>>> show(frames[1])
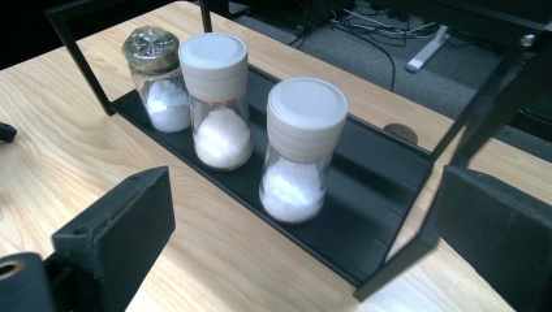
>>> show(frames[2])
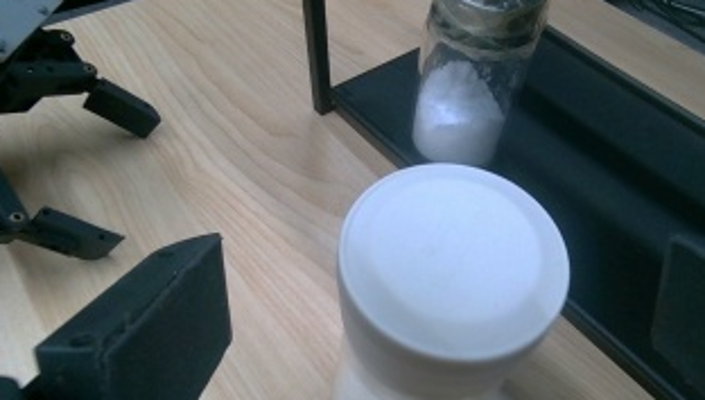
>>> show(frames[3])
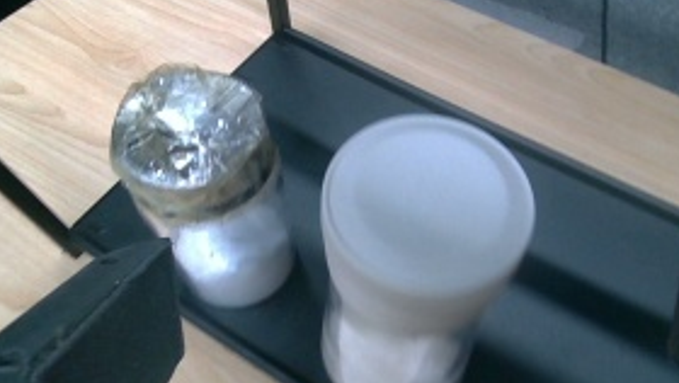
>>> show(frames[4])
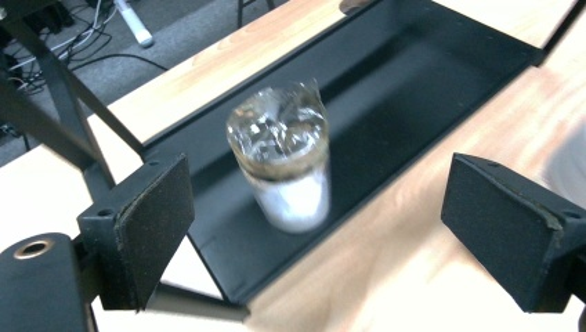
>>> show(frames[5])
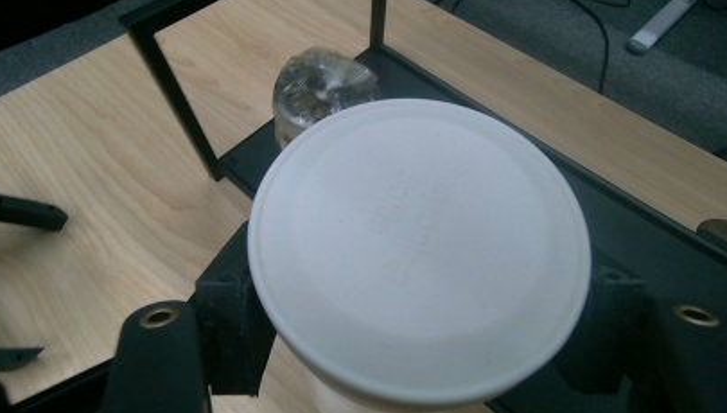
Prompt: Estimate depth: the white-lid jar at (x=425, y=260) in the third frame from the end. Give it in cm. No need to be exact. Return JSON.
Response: {"estimate_cm": 13}

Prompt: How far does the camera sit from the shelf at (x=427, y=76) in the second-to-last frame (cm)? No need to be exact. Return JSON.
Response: {"estimate_cm": 33}

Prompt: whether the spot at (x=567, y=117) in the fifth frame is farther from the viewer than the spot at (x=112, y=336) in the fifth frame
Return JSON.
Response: {"estimate": true}

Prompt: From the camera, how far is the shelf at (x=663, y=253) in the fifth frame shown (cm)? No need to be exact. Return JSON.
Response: {"estimate_cm": 29}

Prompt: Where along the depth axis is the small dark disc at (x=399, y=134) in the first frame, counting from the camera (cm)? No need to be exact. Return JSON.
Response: {"estimate_cm": 40}

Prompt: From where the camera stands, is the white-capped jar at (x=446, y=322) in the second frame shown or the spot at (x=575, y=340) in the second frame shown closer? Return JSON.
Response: {"estimate": "white-capped jar at (x=446, y=322) in the second frame shown"}

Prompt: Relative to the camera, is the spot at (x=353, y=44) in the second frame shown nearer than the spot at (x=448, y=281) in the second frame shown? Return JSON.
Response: {"estimate": false}

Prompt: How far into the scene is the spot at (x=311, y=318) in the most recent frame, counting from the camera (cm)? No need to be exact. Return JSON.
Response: {"estimate_cm": 6}

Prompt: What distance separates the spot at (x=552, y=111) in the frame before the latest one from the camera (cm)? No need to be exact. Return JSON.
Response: {"estimate_cm": 30}

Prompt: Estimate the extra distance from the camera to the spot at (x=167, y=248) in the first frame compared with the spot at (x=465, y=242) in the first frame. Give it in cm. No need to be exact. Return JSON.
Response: {"estimate_cm": 20}

